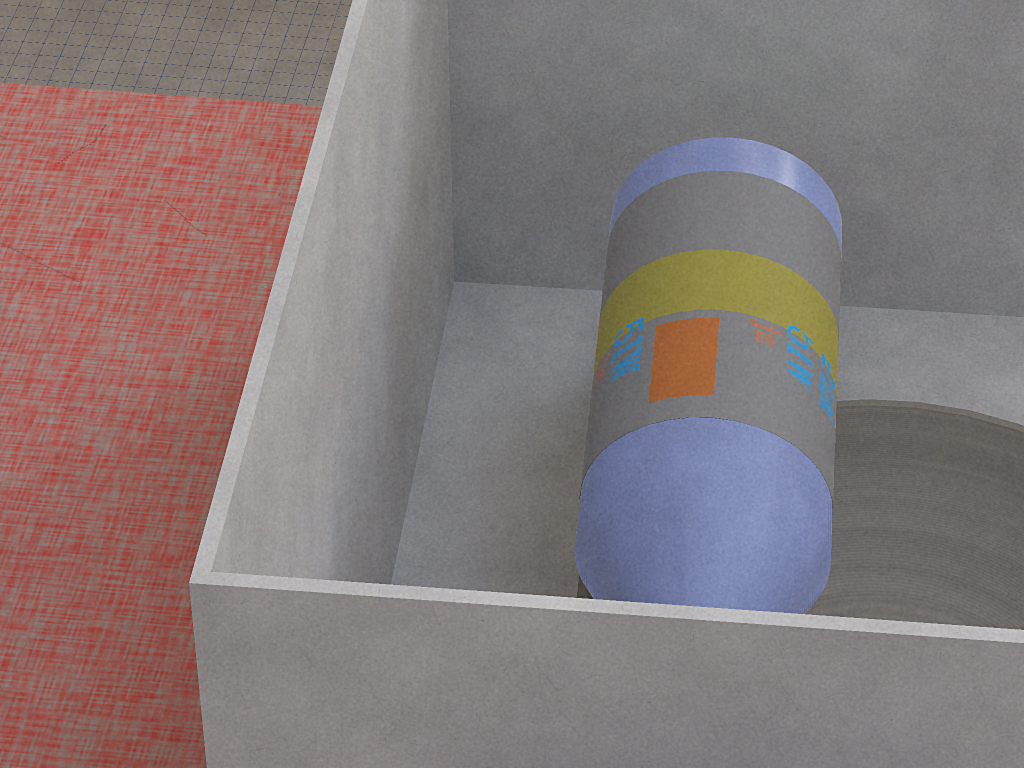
Q1. The point at <569, 592> to the bottle at <715, 384>, how far?
A1. Somewhere around 170 mm.

Q2. I'm wondering how far the point at <232, 490> is from the point at <329, 540>.
A2. Close to 156 mm.

Q3. Quick one: depth of the point at <279, 190>?
A3. That's 1196 mm.

Q4. Is the distance from the camera to the bottle at <715, 384> smaller than the distance from the camera to the point at <338, 16>?
A4. Yes.

Q5. How far is the point at <338, 16> away from the point at <279, 190>?
A5. It's about 1582 mm.

Q6. Straight-line distance, the point at <503, 340> to the point at <544, 657>?
A6. ~420 mm

